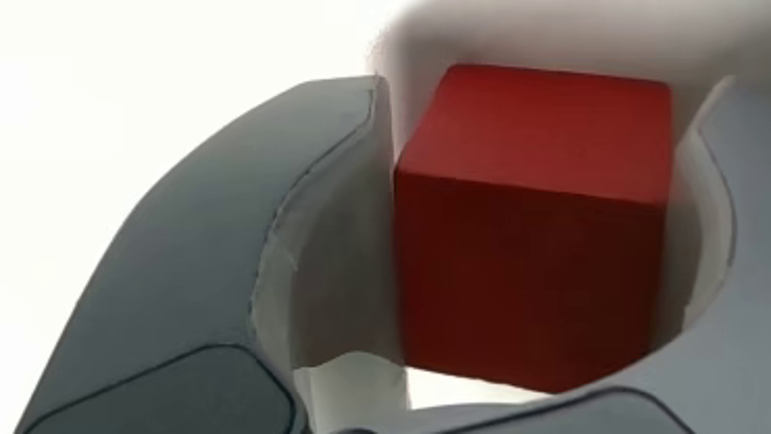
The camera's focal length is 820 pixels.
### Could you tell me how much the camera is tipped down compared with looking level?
51 degrees

